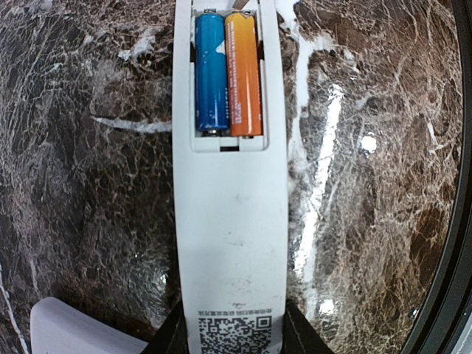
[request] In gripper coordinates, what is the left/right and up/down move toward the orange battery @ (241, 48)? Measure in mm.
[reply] right by 1; up by 95
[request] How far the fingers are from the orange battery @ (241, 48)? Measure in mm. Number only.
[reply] 97
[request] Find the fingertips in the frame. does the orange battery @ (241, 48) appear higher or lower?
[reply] higher
